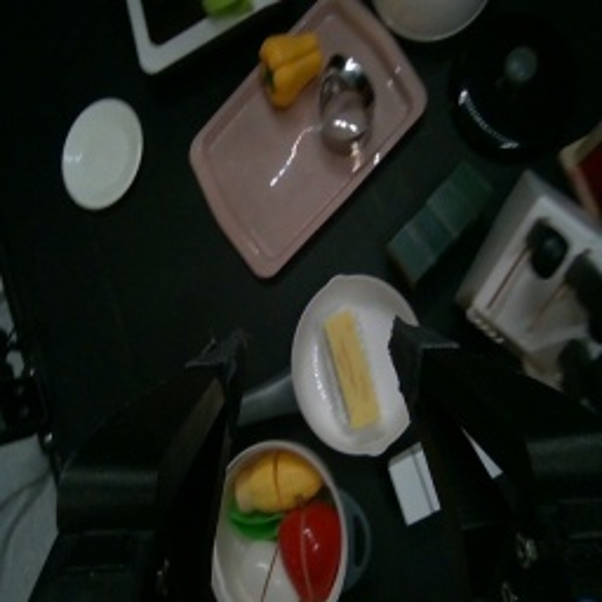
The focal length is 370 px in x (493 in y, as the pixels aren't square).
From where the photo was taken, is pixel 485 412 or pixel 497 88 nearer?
pixel 485 412

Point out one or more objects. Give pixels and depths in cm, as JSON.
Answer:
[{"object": "round white plate", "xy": [102, 154], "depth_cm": 44.2}, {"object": "pale oblong sushi roll", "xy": [356, 377], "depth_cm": 32.1}]

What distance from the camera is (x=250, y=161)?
1.333 feet

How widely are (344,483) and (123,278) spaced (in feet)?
0.948

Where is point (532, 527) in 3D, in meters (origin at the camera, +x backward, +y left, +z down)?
(-0.071, -0.045, 0.033)

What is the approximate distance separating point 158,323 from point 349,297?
8.15 inches

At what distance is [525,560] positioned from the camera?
2.90 inches

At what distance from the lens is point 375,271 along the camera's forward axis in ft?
1.193

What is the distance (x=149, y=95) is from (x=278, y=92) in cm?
17.6

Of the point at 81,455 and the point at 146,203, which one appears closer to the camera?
the point at 81,455

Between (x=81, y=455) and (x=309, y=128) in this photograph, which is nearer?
(x=81, y=455)

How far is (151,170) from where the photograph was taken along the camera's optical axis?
0.428m

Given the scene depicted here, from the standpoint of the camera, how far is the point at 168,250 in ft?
1.338

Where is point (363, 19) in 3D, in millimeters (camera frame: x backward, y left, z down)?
(-392, -64, -224)

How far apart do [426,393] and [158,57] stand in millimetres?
421

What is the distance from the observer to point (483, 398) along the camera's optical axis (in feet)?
0.283

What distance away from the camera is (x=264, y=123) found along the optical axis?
410mm

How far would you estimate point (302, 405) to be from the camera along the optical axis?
32.2 centimetres
